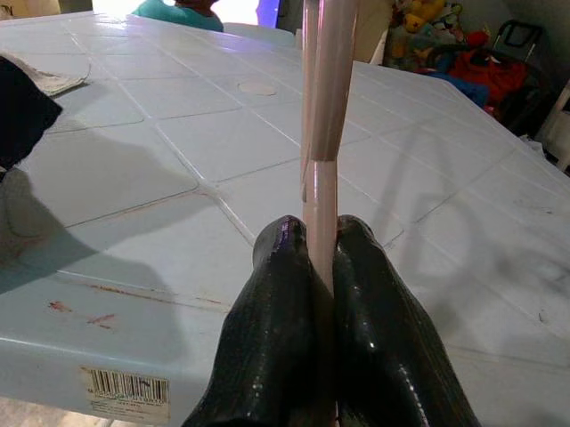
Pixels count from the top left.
[INFO] the surface at <152, 161> or the barcode sticker at <125, 386> in front: barcode sticker at <125, 386>
[INFO] sensor-to-surface at <435, 198> distance (centimeters): 30.3
[INFO] the surface at <502, 139> camera depth (centimeters): 50.6
[INFO] nearest pick (the surface at <498, 378>, the surface at <211, 173>): surface at <498, 378>
